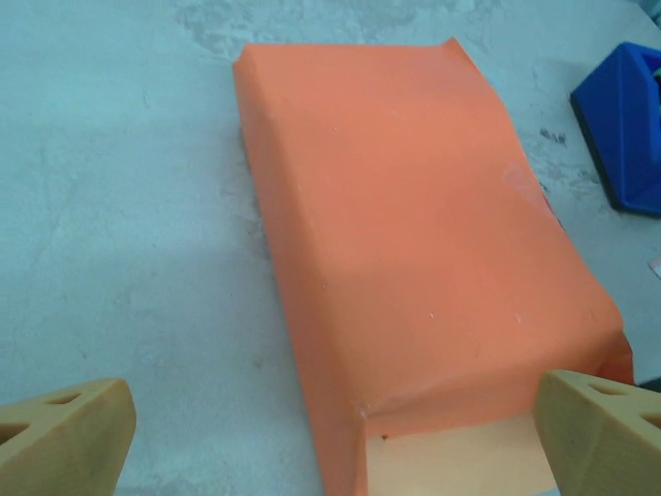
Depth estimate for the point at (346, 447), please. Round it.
Close to 0.17 meters.
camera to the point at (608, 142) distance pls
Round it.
Its depth is about 0.37 meters.
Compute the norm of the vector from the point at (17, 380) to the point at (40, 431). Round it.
Roughly 0.16 meters in a straight line.
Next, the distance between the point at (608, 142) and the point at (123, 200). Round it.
I get 0.41 meters.
